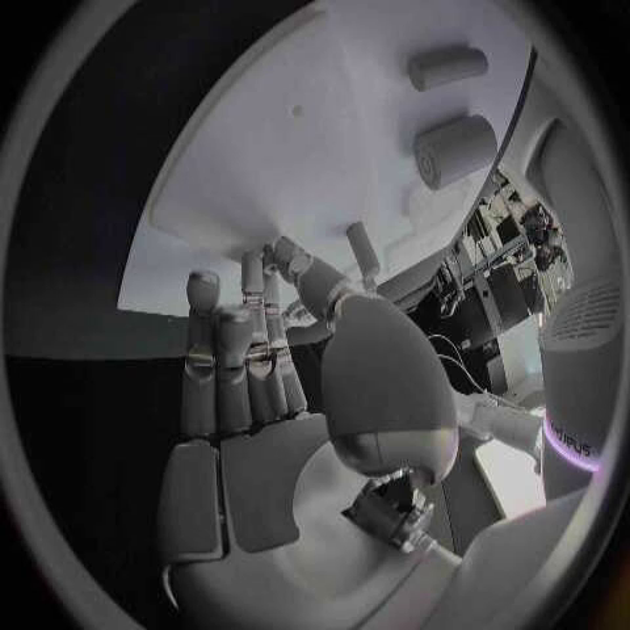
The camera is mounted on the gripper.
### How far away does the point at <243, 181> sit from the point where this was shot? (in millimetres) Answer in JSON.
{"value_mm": 77}

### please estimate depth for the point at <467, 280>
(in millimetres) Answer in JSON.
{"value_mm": 862}

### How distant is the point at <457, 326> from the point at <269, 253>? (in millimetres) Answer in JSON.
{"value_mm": 1430}

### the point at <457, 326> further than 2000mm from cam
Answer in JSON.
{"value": false}

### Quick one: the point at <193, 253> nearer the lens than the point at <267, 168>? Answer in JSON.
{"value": false}

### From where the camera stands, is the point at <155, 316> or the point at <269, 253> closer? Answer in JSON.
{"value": "point at <269, 253>"}

